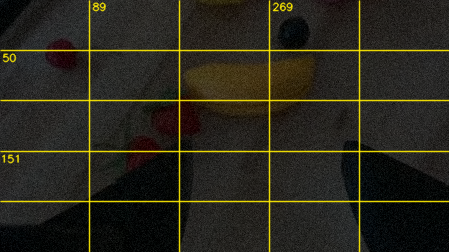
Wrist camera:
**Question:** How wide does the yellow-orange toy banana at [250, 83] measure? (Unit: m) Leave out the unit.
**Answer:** 0.037

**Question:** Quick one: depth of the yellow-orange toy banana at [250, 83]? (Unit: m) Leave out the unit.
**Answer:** 0.234

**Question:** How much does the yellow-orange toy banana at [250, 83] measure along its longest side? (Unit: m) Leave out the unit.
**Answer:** 0.090

